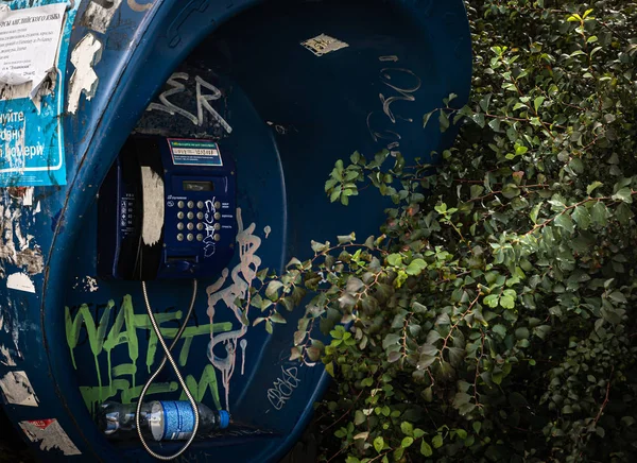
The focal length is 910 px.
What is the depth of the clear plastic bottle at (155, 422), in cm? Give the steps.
Endpoints: (99, 420), (229, 420)
Actual size ≈ 36.5 cm
Apparent size = 229 - 99 = 130 px
Depth = focal length * actual size / apparent size = 910 * 36.5 / 130 = 255.5 cm
